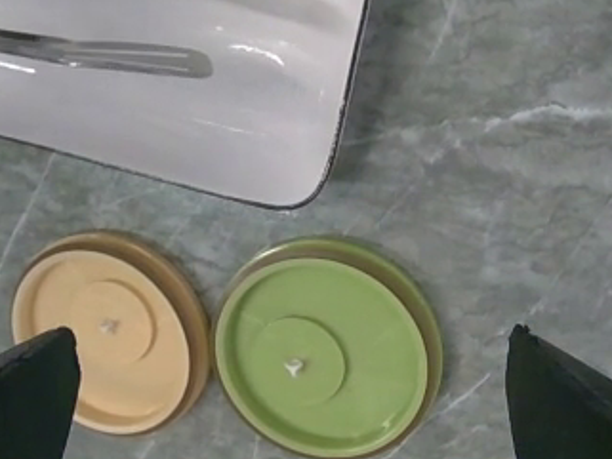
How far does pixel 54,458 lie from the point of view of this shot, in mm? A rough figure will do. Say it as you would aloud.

One hundred thirty-six millimetres

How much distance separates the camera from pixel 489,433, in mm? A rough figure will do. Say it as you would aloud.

Three hundred sixty millimetres

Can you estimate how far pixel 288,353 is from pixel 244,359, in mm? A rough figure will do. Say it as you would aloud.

Twenty-five millimetres

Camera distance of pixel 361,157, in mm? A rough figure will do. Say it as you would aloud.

Three hundred thirty-nine millimetres

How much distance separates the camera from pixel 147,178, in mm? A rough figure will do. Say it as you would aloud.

Three hundred forty millimetres

